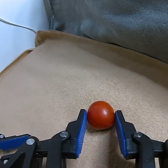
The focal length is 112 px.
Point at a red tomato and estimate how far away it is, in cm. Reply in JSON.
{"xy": [100, 115], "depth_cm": 11.3}
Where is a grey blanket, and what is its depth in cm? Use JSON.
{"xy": [153, 15], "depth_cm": 10.6}
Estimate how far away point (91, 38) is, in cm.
22.2
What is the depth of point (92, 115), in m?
0.115
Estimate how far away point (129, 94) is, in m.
0.146
